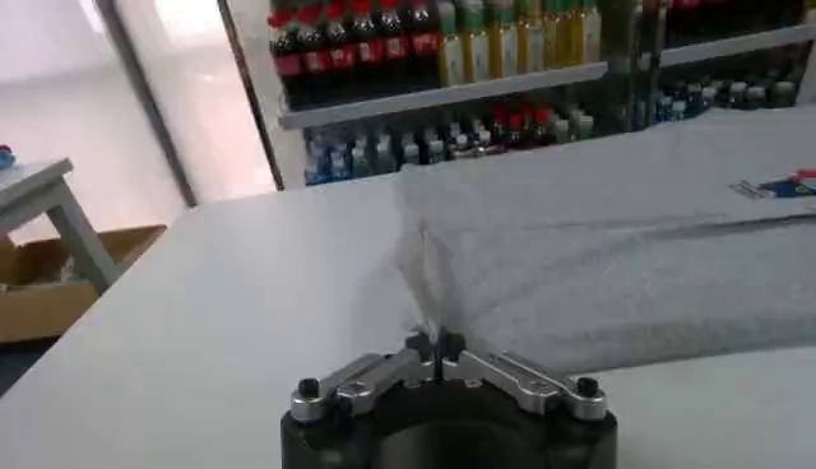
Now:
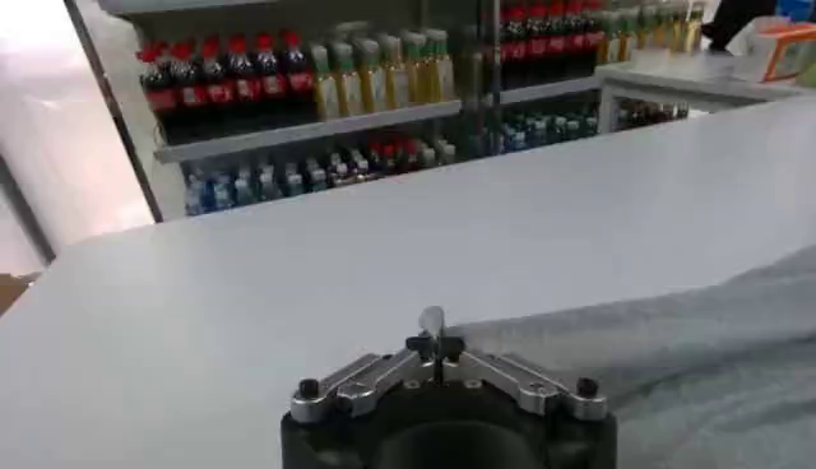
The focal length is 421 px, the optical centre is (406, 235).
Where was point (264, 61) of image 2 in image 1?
[388, 22]
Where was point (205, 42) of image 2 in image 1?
[331, 5]
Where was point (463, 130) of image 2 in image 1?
[605, 98]
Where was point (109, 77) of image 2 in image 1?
[243, 46]
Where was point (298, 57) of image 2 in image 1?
[423, 16]
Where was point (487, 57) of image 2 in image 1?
[648, 10]
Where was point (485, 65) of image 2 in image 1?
[644, 19]
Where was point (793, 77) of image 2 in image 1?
out of view
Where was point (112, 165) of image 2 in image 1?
[245, 130]
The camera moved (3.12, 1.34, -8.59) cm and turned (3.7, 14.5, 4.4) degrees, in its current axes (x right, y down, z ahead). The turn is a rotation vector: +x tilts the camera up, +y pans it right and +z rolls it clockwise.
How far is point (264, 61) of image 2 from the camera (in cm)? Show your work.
In image 1: (388, 22)
Lens distortion: small
With the camera's turn undone = (388, 22) rotated by (-3.7, -14.5, -4.4) degrees = (264, 52)
Parallax in y = 52 − 61 = -9 px, too small to triangulate
Depth by eye ≈ 112.0 cm
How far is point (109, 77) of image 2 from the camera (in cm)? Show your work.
In image 1: (243, 46)
Lens distortion: small
With the camera's turn undone = (243, 46) rotated by (-3.7, -14.5, -4.4) degrees = (95, 71)
Parallax in x = 95 − 109 = -14 px
Pixels from centre = 95 − 406 = -311 px
Depth = (focal length × move right − pixels from centre × move ahead) ÷ parallax = (421 × 3.12 − (-311) × (-8.59)) ÷ (-14) = (1313.52 − 2671.49) ÷ (-14) = -1357.97 ÷ (-14) = 97.0 cm
